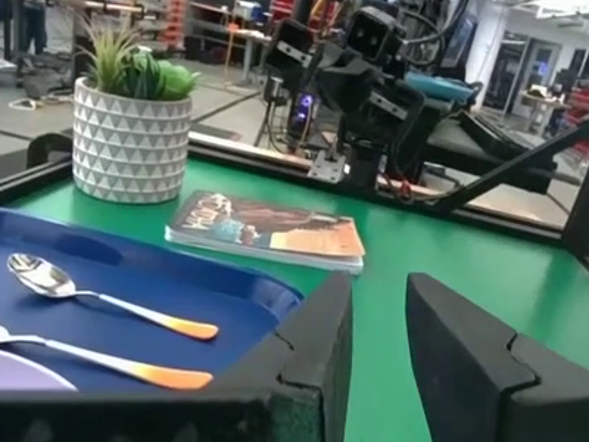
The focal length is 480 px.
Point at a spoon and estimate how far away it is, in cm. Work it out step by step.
Location: (41, 276)
Endpoints: (7, 263), (203, 340)
Apparent span = √((203 - 7)² + (340 - 263)²) = 211 px
Real span ≈ 19.9 cm
Depth = focal length × real span / apparent span = 480 × 19.9 / 211 = 45.3 cm
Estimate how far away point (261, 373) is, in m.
0.062
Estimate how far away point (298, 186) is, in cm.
104.6
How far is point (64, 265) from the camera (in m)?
0.513
